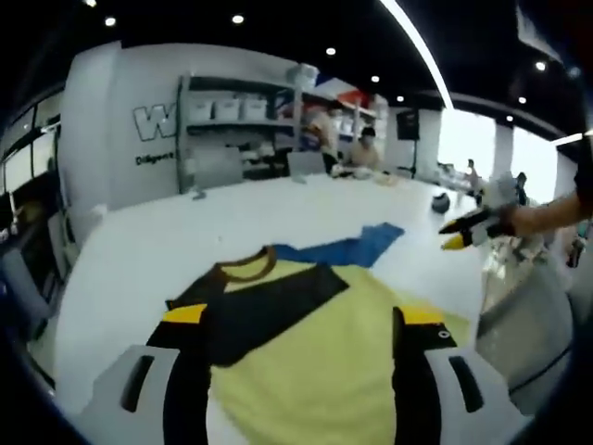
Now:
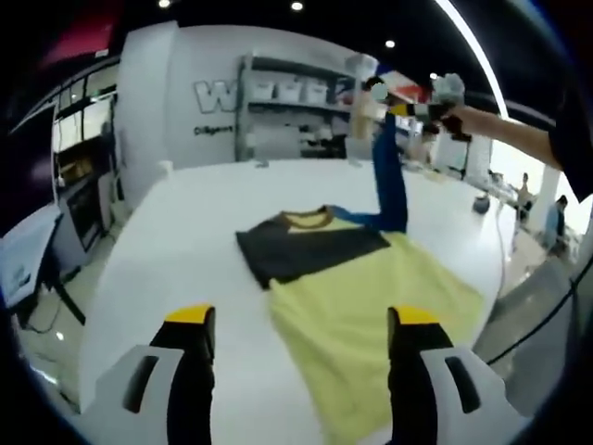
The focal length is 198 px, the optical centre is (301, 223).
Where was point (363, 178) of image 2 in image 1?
[310, 196]
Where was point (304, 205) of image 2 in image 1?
[240, 251]
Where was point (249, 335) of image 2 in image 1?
out of view
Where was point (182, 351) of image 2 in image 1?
on the gripper
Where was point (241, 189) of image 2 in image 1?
[170, 236]
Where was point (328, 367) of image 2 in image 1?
out of view
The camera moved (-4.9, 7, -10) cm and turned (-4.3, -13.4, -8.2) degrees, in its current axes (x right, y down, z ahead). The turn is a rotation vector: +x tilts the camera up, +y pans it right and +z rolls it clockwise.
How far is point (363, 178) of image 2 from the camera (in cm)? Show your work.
Same point in image 1: (310, 196)
Lens distortion: small
With the camera's turn undone = (310, 196) rotated by (4.3, 13.4, 8.2) degrees = (363, 184)
Shift in y = 184 − 178 = 6 px, too small to triangulate
Depth ≈ 89.7 cm
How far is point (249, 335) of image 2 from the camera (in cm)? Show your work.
Same point in image 1: out of view, so can't triangulate
Depth ≈ 21.0 cm
